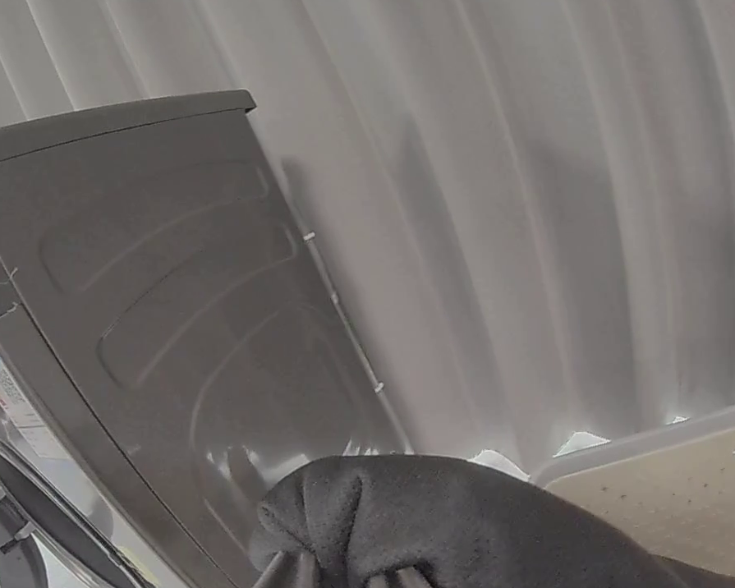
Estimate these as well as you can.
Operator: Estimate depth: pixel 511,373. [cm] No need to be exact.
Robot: About 73 cm.
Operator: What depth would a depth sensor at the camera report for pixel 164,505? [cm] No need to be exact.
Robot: Its depth is about 29 cm.
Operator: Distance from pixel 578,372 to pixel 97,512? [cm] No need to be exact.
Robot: Around 80 cm.
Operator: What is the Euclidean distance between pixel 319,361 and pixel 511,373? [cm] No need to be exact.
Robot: I get 38 cm.
